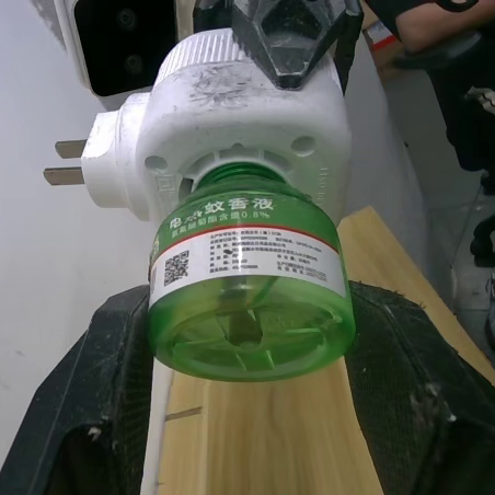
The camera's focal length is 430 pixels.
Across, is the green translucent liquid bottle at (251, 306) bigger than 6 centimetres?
no
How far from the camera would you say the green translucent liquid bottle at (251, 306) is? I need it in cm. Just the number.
7.2
